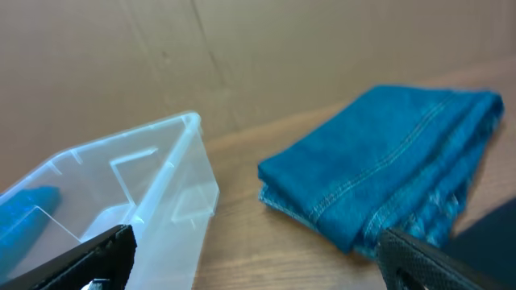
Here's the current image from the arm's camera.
How far is it, along the gripper's heading, from the fingertips to the jeans at column 373, row 176? A rough figure will do.
Roughly 171 millimeters.

what sideways move puts the gripper in line with the jeans at column 373, row 176? A rough figure will do.
Just about 126 millimeters right.

The gripper must shift which way to line up with the container at column 133, row 178, left or right?
Left, judging by the image.

The container at column 133, row 178: still ahead of the fingertips after they advance 680 millimeters in the direction they face? (Y/N)
N

